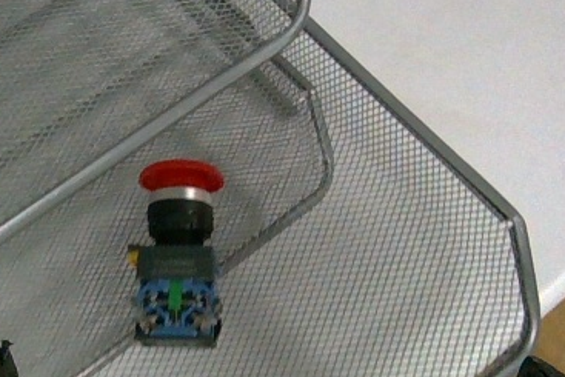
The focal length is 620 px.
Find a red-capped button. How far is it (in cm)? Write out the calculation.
Pixel: (176, 173)
Opposite edges: (140, 174), (222, 176)
Span in pixels = √((222 - 140)² + (176 - 174)²) = 82 px
True span ≈ 3.9 cm
Distance = focal length × true span / span in pixels = 620 × 3.9 / 82 = 29.5 cm
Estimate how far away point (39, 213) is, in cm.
24.6
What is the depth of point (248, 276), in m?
0.34
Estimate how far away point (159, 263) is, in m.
0.27
